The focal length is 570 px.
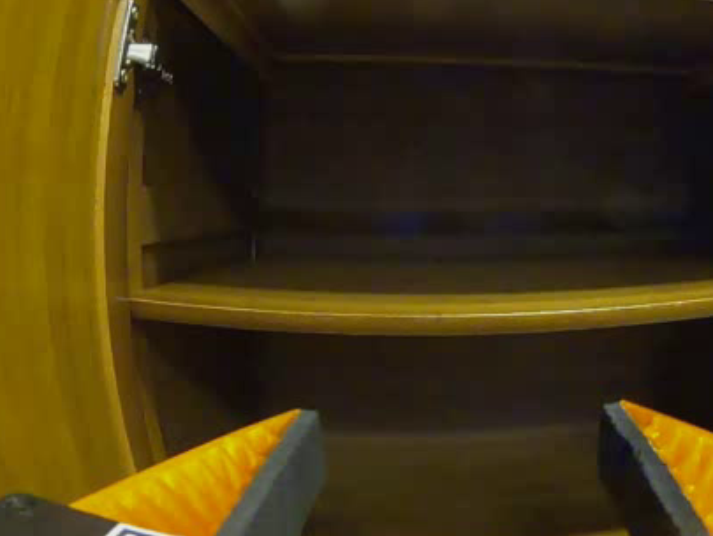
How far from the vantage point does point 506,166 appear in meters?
0.618

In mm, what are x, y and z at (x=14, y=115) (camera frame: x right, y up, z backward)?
(-133, 56, -180)

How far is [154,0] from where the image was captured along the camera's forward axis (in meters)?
0.296

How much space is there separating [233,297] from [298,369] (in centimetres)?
35.1

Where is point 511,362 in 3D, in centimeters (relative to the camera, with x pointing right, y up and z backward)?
(18.1, -13.5, -65.8)

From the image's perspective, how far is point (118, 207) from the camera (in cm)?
29.7

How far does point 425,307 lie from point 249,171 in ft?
1.119

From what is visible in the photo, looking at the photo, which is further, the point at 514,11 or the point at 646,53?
the point at 646,53

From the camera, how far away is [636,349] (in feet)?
2.113

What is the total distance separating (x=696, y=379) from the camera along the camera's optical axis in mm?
622

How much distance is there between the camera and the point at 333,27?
461 mm

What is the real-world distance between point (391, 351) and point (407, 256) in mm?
135

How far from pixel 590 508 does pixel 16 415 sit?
1.599 feet

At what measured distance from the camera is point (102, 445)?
26.6cm

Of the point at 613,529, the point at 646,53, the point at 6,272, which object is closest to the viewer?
the point at 6,272

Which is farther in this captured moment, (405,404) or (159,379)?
(405,404)

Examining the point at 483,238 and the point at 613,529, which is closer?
the point at 613,529

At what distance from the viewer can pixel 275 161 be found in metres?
0.645

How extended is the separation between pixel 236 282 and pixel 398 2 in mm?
264

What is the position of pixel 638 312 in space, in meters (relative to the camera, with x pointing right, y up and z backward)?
(0.158, -0.035, -0.295)

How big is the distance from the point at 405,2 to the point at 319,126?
0.267 m

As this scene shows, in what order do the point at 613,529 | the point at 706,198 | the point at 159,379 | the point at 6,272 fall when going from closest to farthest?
the point at 6,272
the point at 159,379
the point at 613,529
the point at 706,198

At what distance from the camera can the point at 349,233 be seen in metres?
0.662
